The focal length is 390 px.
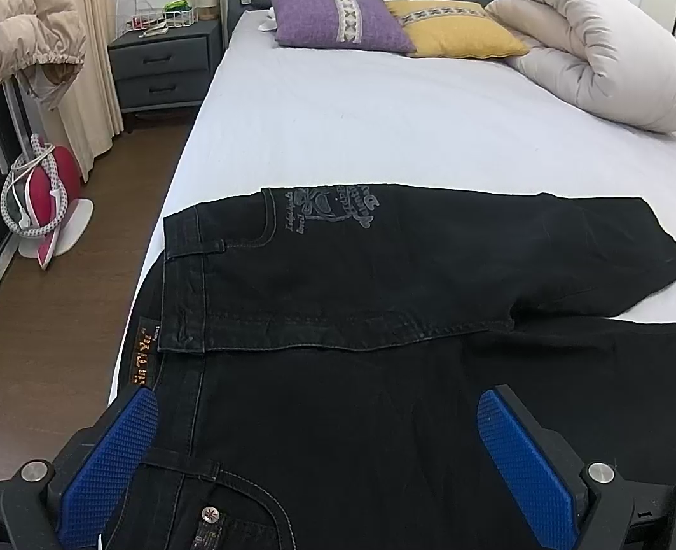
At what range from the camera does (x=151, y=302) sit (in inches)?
12.08

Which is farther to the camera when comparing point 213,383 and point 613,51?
point 613,51

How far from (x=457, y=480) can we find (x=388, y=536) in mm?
63

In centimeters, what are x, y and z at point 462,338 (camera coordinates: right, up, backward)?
(10.4, -5.2, -31.6)

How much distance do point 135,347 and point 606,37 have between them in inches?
51.61

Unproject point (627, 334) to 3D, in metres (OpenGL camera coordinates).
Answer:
(0.311, -0.061, -0.334)

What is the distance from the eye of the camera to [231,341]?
0.292 metres

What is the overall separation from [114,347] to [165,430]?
91.7cm

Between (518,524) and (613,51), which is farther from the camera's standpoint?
(613,51)

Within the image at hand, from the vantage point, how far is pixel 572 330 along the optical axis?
335 mm

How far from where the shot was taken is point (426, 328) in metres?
0.320

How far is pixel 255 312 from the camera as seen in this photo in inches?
12.41

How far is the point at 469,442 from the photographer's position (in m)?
0.254

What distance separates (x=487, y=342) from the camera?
31.2cm

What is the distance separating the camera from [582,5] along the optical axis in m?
0.809

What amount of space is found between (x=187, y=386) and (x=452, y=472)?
0.647 ft

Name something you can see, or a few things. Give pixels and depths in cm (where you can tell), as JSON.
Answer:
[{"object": "yellow pillow", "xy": [449, 28], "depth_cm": 120.1}, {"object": "purple pillow", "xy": [338, 19], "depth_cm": 116.4}, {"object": "white bed", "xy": [392, 140]}, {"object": "nightstand", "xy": [164, 67]}, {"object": "rolled duvet", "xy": [601, 51], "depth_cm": 81.9}]

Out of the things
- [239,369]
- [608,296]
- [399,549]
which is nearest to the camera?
[399,549]
